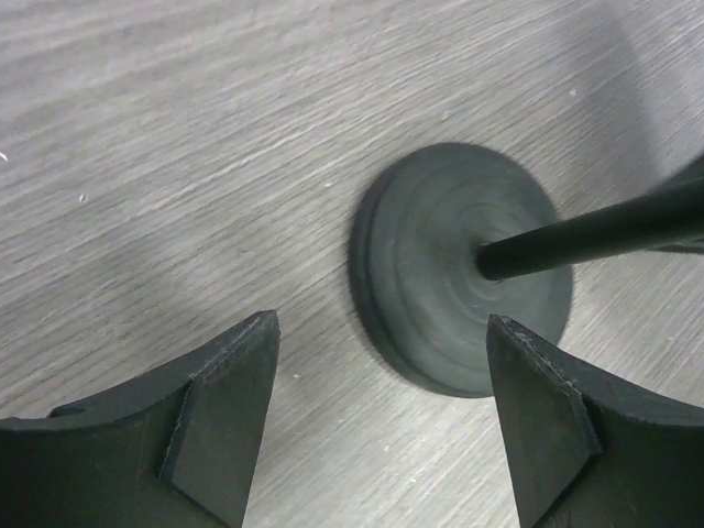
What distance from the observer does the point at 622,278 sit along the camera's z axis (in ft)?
0.847

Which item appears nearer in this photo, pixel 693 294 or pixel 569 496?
pixel 569 496

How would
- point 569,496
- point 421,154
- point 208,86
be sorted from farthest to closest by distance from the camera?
point 421,154 > point 208,86 > point 569,496

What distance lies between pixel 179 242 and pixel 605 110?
0.249 metres

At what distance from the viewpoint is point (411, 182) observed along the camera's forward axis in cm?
20.2

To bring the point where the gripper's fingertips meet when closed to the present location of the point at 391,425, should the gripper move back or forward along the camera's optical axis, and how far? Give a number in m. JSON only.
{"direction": "forward", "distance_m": 0.045}

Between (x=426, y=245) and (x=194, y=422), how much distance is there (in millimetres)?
130

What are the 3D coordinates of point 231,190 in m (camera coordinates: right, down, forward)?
(-0.045, -0.028, 0.183)

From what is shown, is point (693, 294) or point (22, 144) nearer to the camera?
point (22, 144)

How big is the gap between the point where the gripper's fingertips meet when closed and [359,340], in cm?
4.7

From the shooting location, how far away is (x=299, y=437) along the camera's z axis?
18.0 centimetres

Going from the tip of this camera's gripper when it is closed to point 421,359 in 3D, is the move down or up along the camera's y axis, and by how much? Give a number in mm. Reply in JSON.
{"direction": "down", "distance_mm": 20}

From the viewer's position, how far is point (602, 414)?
0.068 metres

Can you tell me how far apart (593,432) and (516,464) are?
5.0cm

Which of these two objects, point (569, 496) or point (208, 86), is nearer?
point (569, 496)

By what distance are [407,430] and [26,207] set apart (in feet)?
0.519

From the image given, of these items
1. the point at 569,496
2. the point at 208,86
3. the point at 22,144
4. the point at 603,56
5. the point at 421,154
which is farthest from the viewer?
the point at 603,56

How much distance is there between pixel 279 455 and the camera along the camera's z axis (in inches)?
6.94

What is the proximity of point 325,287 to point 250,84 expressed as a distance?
3.38 inches

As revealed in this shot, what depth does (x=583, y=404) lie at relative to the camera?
0.247ft

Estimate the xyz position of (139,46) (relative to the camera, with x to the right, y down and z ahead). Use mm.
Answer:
(-77, -79, 177)

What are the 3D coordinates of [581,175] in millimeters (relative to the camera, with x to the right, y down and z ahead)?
(129, -50, 256)

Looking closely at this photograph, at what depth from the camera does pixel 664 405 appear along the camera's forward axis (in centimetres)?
7.3

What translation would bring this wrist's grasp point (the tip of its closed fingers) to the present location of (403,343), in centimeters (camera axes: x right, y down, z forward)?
(1.2, 1.4, 4.3)

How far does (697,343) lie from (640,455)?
0.285 meters

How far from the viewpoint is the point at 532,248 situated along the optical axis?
17.3cm

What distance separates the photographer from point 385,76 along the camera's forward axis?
21.6 centimetres
